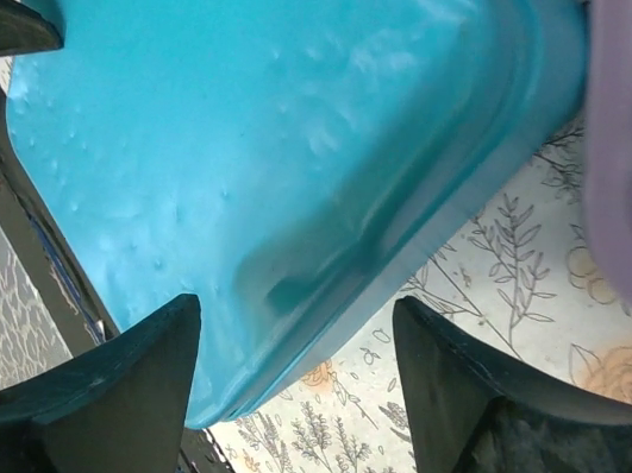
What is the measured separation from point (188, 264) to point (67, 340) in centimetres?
30.3

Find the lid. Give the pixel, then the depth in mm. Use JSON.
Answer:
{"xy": [266, 131], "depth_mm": 141}

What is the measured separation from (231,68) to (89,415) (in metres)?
0.106

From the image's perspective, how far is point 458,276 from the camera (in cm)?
18.5

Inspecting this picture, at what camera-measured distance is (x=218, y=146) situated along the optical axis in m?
0.154

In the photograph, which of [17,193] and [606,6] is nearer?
[606,6]

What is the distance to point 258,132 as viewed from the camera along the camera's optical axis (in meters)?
0.143

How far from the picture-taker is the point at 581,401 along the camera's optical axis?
0.242ft

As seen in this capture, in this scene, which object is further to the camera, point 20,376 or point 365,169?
point 20,376

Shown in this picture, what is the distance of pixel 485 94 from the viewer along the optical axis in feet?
0.357

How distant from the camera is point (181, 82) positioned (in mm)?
160

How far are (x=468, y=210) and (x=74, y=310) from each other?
1.099 ft

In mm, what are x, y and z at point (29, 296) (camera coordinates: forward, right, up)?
(447, -256, -54)

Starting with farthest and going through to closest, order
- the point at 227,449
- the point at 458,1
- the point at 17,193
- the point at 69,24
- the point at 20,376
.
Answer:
the point at 20,376
the point at 17,193
the point at 227,449
the point at 69,24
the point at 458,1

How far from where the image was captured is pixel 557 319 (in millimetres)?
168

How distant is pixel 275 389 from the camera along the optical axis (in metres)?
0.178

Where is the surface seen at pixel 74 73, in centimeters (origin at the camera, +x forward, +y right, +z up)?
(19.5, -9.3, 6.3)

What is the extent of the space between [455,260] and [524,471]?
127mm
